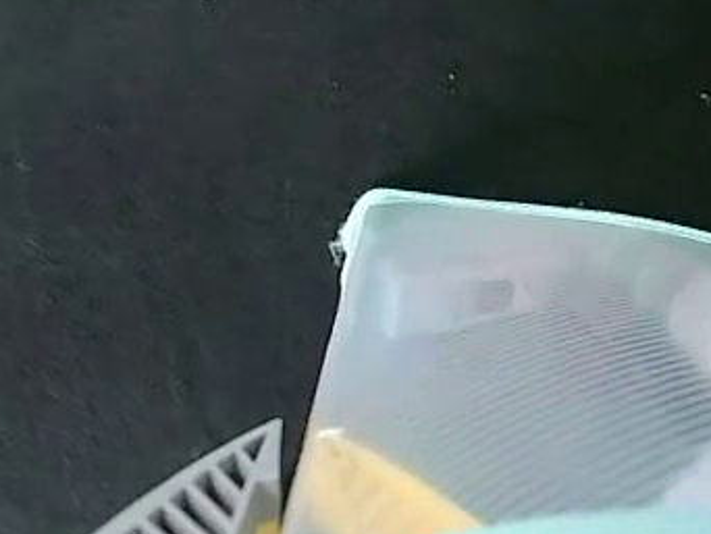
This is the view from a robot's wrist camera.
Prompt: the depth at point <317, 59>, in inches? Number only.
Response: 9.4

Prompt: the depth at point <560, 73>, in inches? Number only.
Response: 9.3

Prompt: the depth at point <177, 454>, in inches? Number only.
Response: 10.1

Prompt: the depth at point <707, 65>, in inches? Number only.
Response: 9.3

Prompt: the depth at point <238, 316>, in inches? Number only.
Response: 9.8

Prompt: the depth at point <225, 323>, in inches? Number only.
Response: 9.8

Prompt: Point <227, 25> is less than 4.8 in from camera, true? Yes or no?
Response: no

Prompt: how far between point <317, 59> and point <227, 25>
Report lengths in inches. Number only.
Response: 0.9

